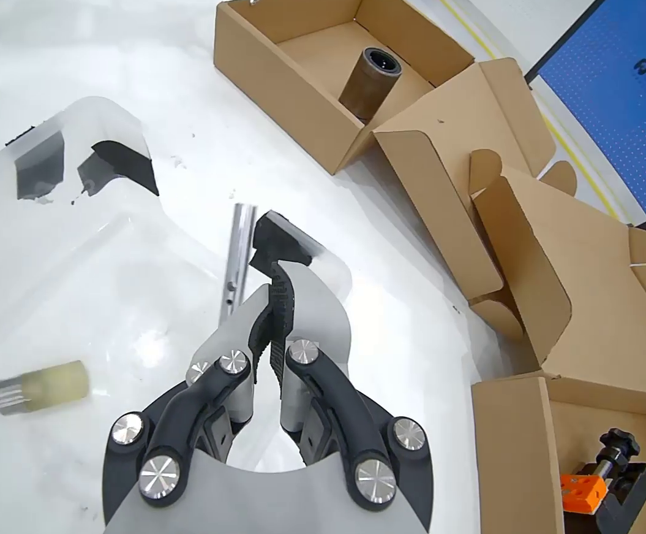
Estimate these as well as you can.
Prompt: I need to know which is nearer the camera, point 157,181 or point 356,236.
Options: point 356,236 | point 157,181
Response: point 157,181

Prompt: which one closer to camera, point 597,278 or point 237,341?
Options: point 237,341 | point 597,278
Response: point 237,341

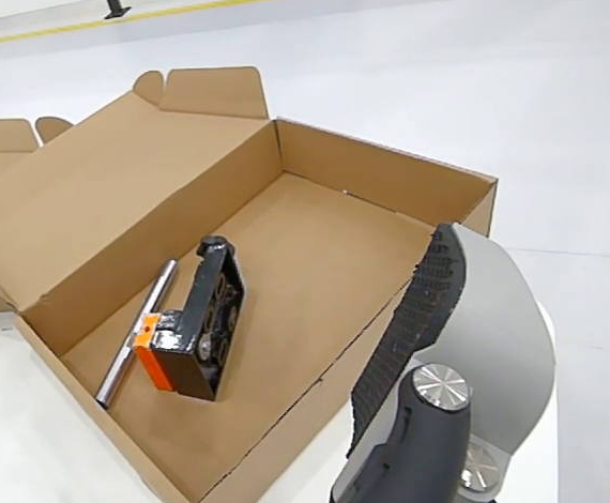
Prompt: I need to know which is nearer the camera, point 369,85 or point 177,48.
Options: point 369,85 | point 177,48
Response: point 369,85

Prompt: which one closer to camera, point 111,435 or point 226,212?
Options: point 226,212 | point 111,435
Response: point 111,435

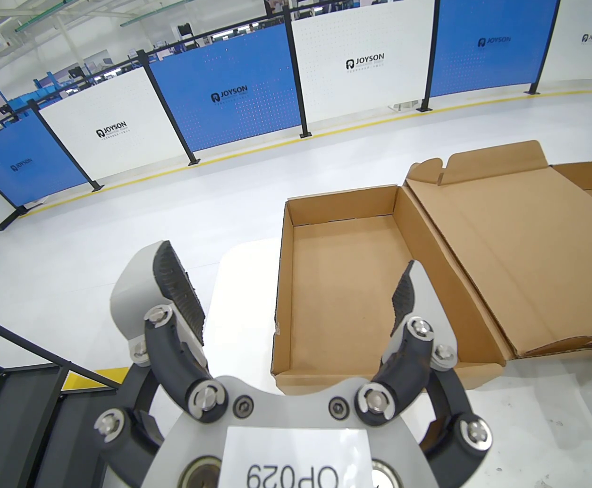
Prompt: I need to know which is nearer the camera, point 290,56 or point 271,338.
Options: point 290,56 | point 271,338
Response: point 271,338

Prompt: which one closer to camera, point 96,111 or point 376,343?
Options: point 96,111 | point 376,343
Response: point 376,343

